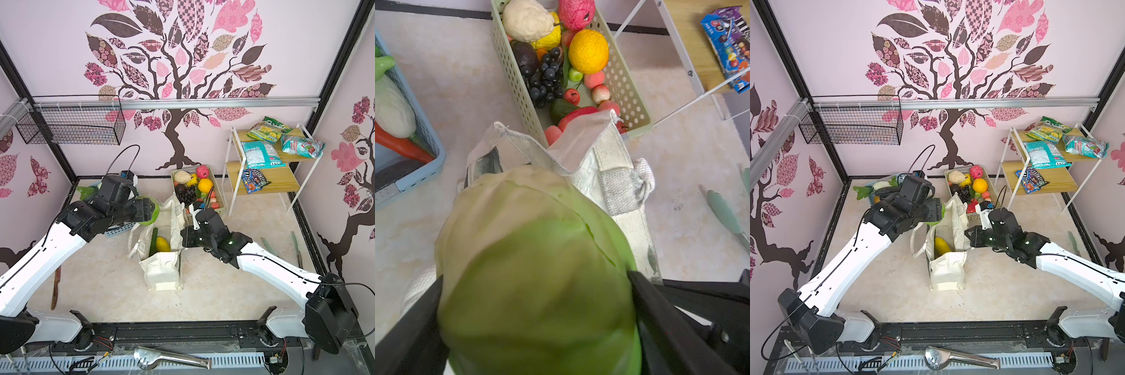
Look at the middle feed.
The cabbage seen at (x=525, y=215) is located 3.4 centimeters from the end effector's fingertips.
